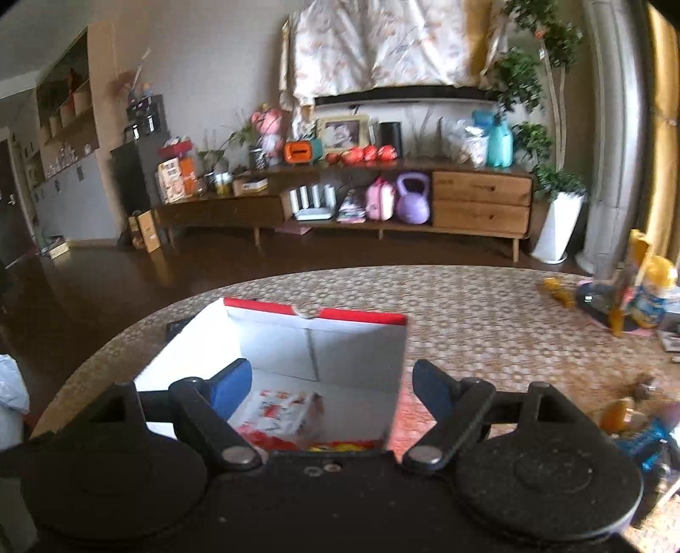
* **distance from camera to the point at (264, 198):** 174 centimetres.
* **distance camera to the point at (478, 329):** 40 centimetres.
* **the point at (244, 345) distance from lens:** 36 centimetres.
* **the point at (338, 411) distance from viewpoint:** 32 centimetres.
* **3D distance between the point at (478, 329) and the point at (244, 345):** 31 centimetres.
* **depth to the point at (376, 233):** 181 centimetres.
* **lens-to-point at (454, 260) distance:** 145 centimetres.
